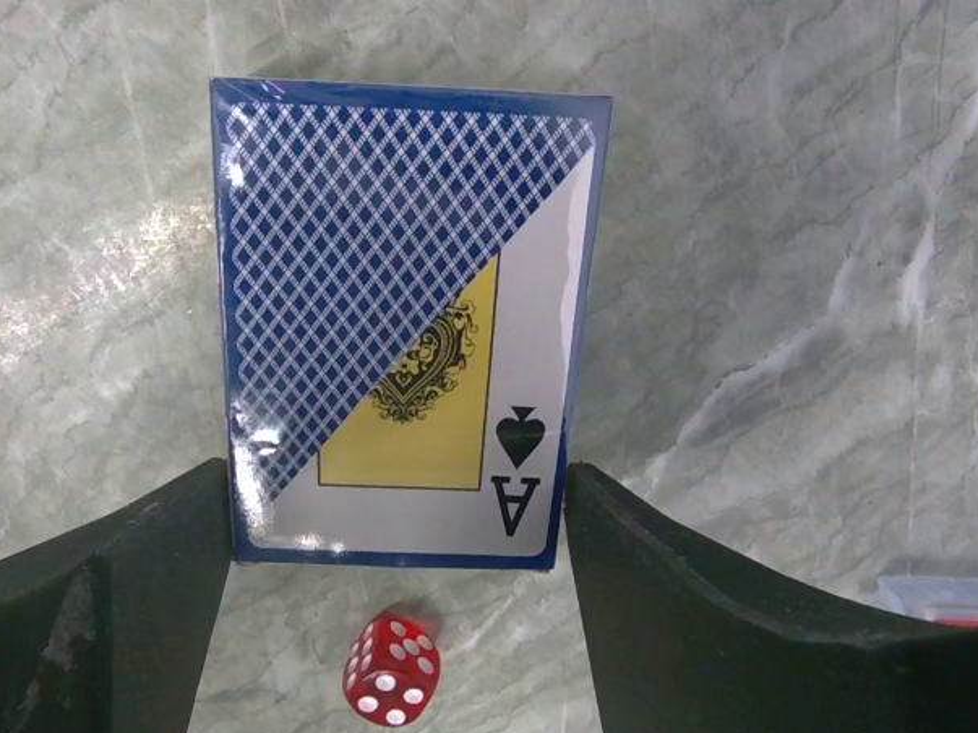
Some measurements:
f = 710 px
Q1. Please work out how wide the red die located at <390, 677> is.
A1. 2.2cm.

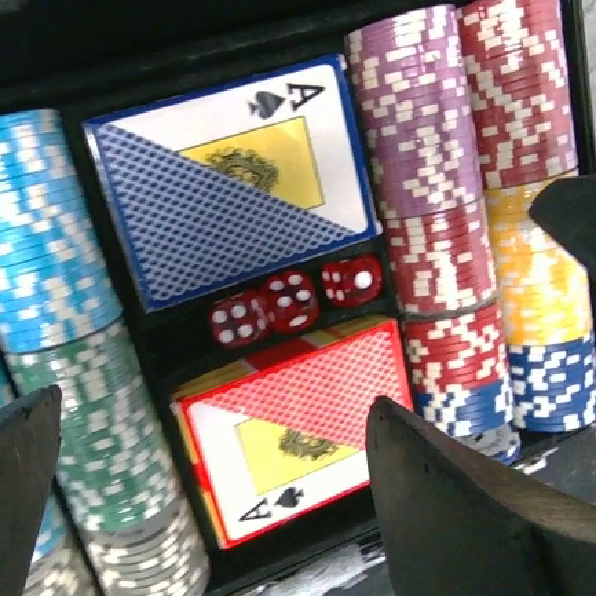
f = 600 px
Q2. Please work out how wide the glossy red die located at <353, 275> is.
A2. 2.3cm.

